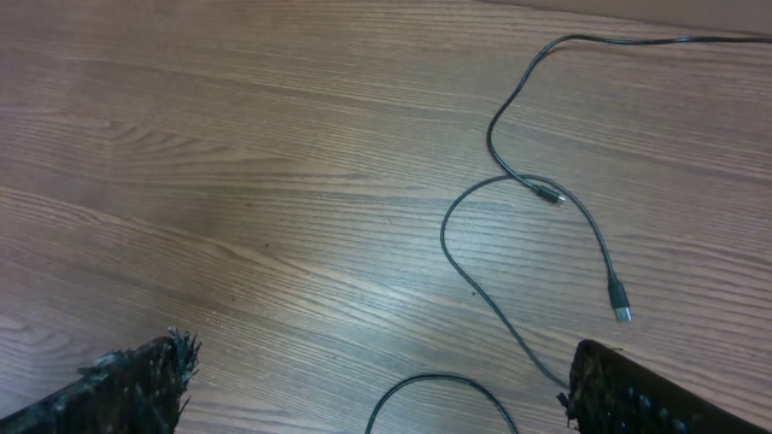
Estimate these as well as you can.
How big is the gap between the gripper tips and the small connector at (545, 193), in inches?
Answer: 15.4
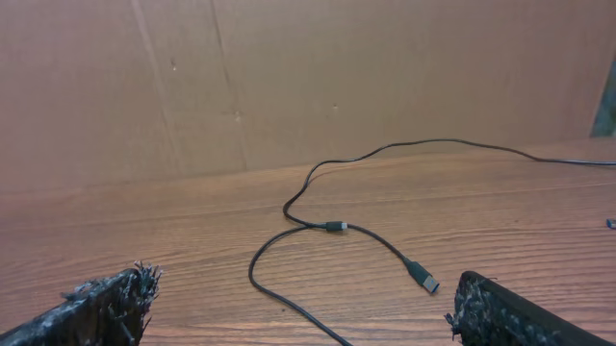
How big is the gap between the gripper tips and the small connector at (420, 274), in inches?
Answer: 10.8
